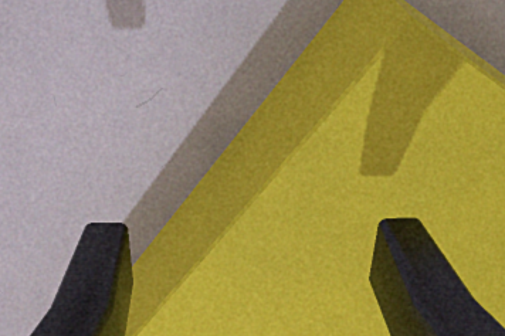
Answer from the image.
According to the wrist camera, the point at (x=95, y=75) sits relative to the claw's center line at 2 cm up.
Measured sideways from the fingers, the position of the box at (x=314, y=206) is 2 cm to the right.
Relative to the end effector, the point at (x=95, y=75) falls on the left.
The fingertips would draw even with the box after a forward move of 2 cm.
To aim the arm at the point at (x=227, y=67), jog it 0 cm to the left and 2 cm up.
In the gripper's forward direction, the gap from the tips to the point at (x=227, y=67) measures 6 cm.
